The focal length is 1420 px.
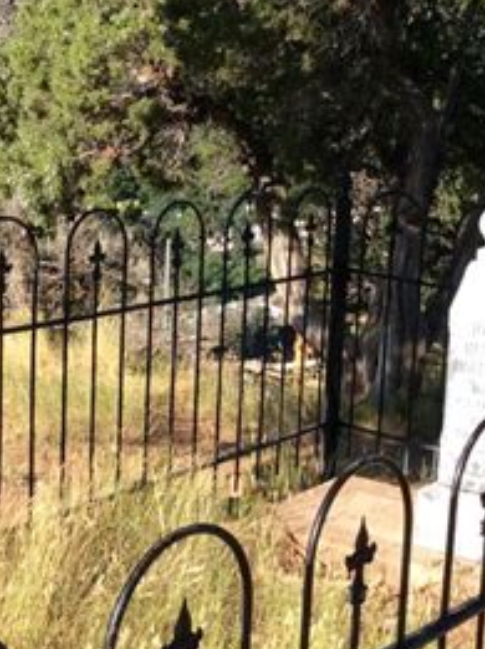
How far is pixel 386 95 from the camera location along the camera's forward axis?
9.86 metres

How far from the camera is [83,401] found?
793 centimetres

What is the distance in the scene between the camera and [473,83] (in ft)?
33.6

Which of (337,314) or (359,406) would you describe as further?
(359,406)

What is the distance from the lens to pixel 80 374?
27.9ft

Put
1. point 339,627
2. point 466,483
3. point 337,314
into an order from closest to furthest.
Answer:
point 339,627 → point 466,483 → point 337,314

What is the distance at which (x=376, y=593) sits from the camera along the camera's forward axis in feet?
15.5

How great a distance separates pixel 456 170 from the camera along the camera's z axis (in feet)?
36.4

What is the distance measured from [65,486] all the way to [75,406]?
2.08 m

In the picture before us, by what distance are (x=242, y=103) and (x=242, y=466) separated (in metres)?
4.11

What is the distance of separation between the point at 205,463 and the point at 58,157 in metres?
4.56

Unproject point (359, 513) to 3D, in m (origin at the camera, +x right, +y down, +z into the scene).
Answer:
(0.45, 0.73, 5.45)

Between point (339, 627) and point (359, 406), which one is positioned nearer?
point (339, 627)

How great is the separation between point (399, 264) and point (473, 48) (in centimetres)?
166

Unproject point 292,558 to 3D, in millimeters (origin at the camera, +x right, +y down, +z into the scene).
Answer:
(180, 847, 5103)

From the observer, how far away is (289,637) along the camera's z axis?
166 inches

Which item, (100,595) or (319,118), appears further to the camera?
(319,118)

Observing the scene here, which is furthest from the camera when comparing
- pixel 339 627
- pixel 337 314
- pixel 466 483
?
pixel 337 314

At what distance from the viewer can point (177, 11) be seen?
8984 mm

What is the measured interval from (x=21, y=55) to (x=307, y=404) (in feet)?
11.9

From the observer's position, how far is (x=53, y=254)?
14.1 metres

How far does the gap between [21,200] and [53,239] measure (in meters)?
0.95

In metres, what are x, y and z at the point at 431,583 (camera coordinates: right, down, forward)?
(0.65, 0.89, 4.80)
